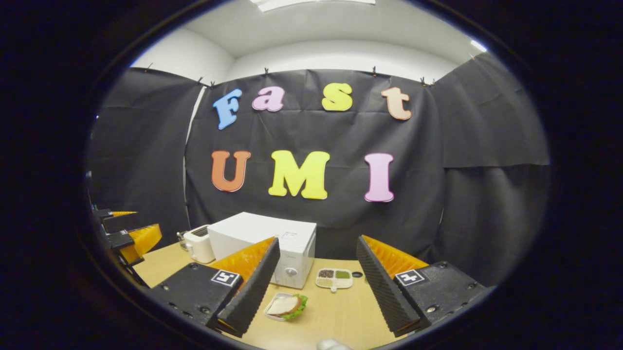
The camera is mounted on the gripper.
[request] I'd like to know which is nearer the camera: pixel [442, 214] or pixel [287, 245].
[reply] Pixel [287, 245].
[request] Next, the distance between pixel [322, 162] and pixel [332, 177]. Answer in cm.
[reply] 11.5 cm.
[request] Measure pixel [287, 245] to pixel [325, 137], straight line. Answer in cm.
[reply] 68.8 cm.
[request] Camera distance of pixel [332, 177] in cm?
[reply] 87.5 cm.
[request] How far does pixel [322, 162] lie from the point of view of this shot in cm?
[reply] 89.1 cm.
[request] What distance separates pixel [359, 113] from the camera in cm?
[reply] 84.5 cm.
[request] Let me know the depth of pixel [325, 137]. Answer in cm.
[reply] 88.4 cm.
